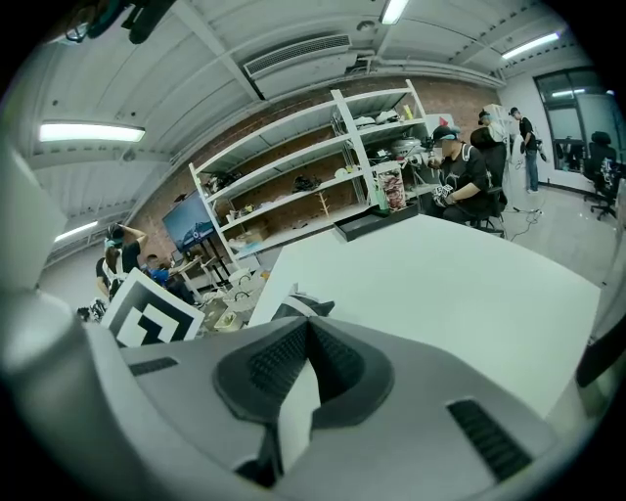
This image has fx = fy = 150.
Find the distance between pixel <252, 135> and the camera.
=> 4.4 ft.
I want to know how far pixel <409, 165> is from the camera.
=> 6.2 ft, roughly.
Given pixel <251, 230> and pixel <220, 249>, return the one closer to the camera.
=> Pixel <251, 230>, by the look of it.
What distance is there between pixel <245, 128> and pixel <409, 165>?
=> Looks like 8.6 ft.
Does pixel <358, 187> sit beyond the 10 ft mark from the camera?
=> nope
Give an estimate of the distance between pixel <358, 187> and pixel <220, 249>.
=> The distance is about 8.6 ft.
For this image, is pixel <403, 175> less than 12 ft away from the camera?
=> yep
Checking: how far is pixel <245, 128> from my camera right now?
=> Pixel <245, 128> sits about 6.0 ft away.
